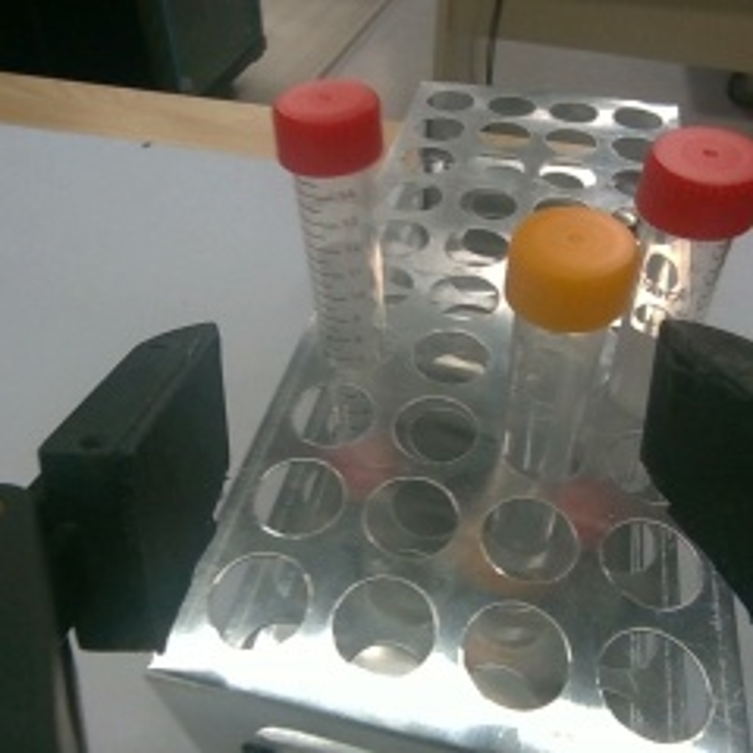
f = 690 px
Plotting raw top-origin pixel (x, y) centers on a standard y-up chart, which point sits nearer the chart's bottom, the orange-capped tube at pixel 572,274 or the cap at pixel 327,111? Format: JSON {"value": "the cap"}
Sweeping a ruler's edge top-to-bottom across the picture, which object does it meet first, the cap at pixel 327,111 or the orange-capped tube at pixel 572,274? Format: JSON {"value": "the cap"}
Which of the cap at pixel 327,111 or the orange-capped tube at pixel 572,274 could be slid left, as the camera sees it, without getting any closer to the other? Format: JSON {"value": "the cap"}
Which way should the wrist camera pan, right or left, to bring the orange-capped tube at pixel 572,274 to the middle of the image? Format: JSON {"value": "right"}
